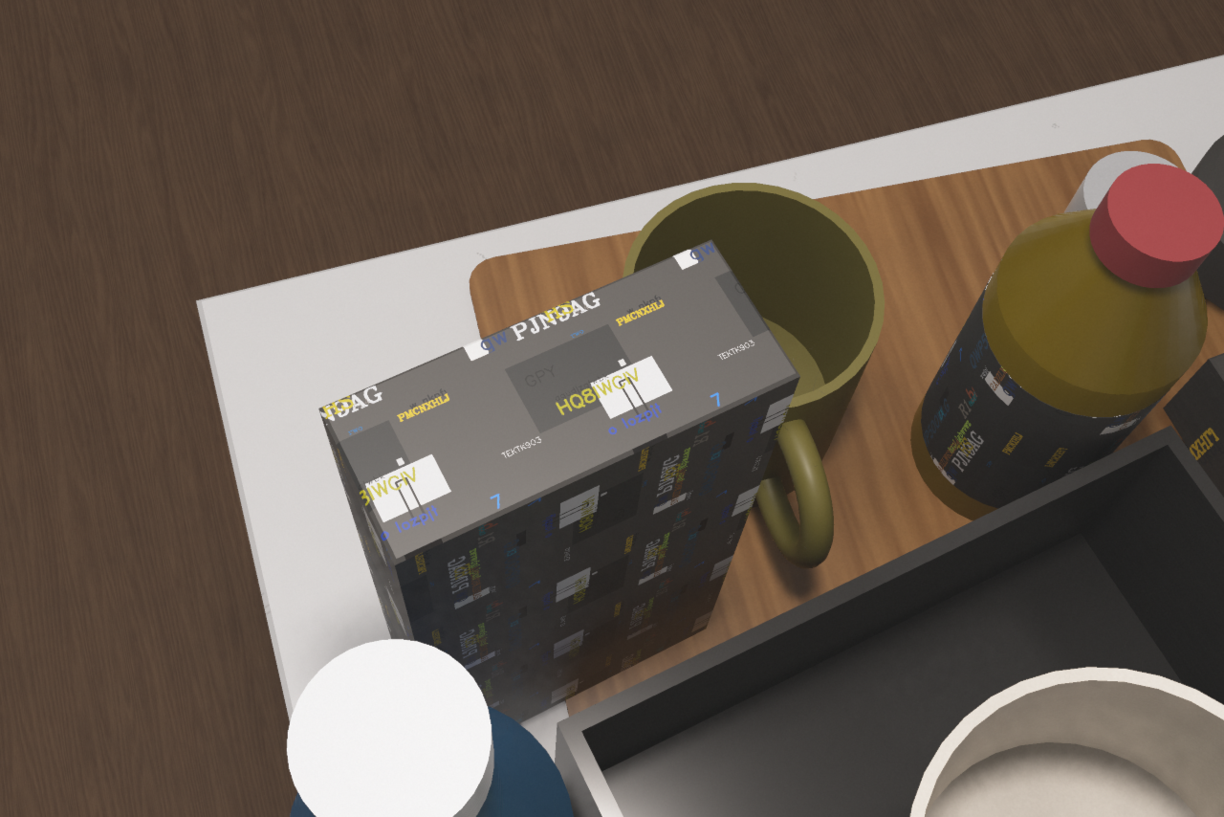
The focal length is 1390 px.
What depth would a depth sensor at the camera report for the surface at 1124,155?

About 18.0 in.

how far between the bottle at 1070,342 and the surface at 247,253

About 47.4 in.

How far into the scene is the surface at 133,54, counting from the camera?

About 61.7 in.

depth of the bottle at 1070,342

About 14.9 in.

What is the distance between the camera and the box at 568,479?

About 11.0 in.

